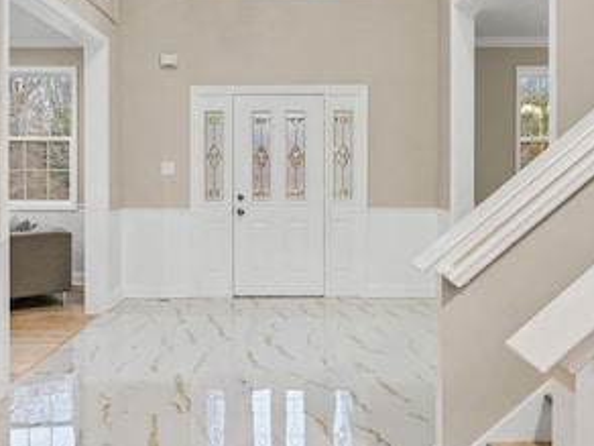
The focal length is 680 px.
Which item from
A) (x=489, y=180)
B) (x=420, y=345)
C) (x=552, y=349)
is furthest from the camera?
(x=489, y=180)

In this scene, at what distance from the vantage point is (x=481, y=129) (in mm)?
7155

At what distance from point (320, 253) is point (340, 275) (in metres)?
0.28

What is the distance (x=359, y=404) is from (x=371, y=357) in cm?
91

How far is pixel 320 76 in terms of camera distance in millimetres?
6126

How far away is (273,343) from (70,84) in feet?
12.9

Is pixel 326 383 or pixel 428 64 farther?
pixel 428 64

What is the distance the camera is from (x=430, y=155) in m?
6.19

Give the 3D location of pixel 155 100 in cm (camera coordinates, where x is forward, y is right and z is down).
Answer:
(605, -128, -111)

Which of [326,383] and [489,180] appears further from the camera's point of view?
[489,180]

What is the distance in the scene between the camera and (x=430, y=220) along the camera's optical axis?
20.3 ft

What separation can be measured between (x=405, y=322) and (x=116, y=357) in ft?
7.33

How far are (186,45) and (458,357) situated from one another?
14.4 ft

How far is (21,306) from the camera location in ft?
19.1

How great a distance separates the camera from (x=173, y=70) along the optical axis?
6.04m

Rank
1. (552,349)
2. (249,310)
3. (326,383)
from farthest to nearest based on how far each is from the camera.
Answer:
(249,310) > (326,383) > (552,349)

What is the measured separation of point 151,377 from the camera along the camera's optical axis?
386 cm

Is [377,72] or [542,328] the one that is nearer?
[542,328]

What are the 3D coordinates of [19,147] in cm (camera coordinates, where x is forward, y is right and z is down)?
(707, -295, -80)

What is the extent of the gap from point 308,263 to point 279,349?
6.08 feet

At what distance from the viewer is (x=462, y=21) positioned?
552cm

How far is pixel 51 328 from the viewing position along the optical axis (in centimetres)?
502

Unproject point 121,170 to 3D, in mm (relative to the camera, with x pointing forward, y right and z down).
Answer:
(6060, -1591, -484)
